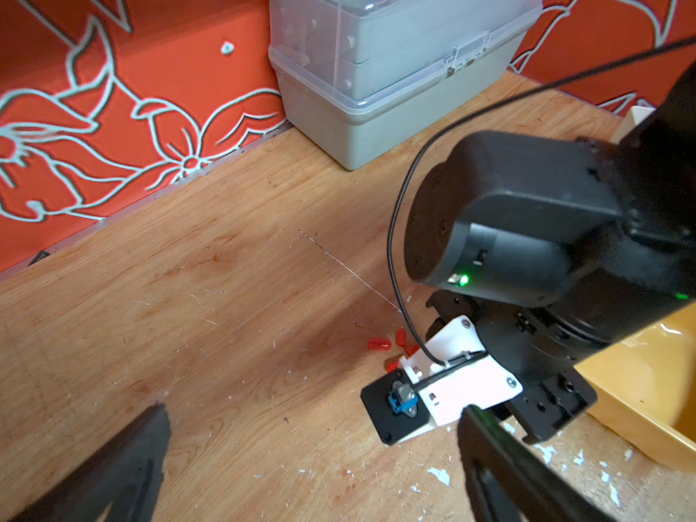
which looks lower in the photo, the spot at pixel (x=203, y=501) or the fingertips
In the photo, the spot at pixel (x=203, y=501) appears lower than the fingertips.
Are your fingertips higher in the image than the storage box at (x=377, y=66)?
No.
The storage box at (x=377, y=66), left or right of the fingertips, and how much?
Looks like 8.3 cm to the right.
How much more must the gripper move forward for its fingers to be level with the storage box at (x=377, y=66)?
34.1 cm.
